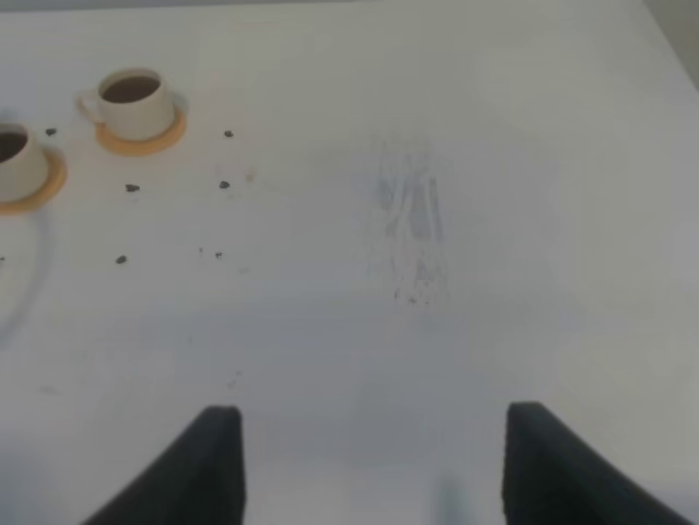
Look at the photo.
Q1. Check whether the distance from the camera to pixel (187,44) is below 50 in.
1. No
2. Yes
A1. 2. Yes

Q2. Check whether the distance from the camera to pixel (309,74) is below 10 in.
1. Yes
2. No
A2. 2. No

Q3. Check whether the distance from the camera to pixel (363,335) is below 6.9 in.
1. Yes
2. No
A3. 2. No

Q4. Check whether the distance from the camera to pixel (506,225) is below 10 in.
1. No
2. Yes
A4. 1. No

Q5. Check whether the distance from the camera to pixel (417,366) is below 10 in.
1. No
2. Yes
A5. 1. No

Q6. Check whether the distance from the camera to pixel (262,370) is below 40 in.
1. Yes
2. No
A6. 1. Yes

